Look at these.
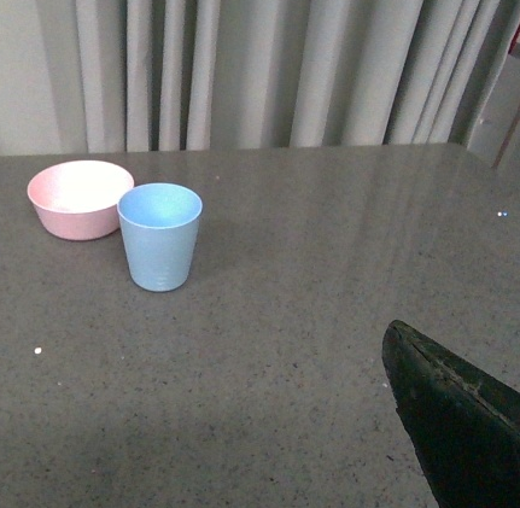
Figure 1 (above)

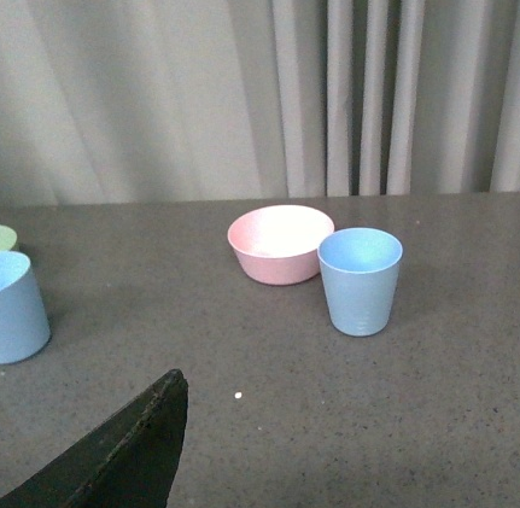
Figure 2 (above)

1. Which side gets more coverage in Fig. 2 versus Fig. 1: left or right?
left
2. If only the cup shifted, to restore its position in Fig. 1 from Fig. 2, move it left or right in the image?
left
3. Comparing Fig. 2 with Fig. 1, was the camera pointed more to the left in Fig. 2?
yes
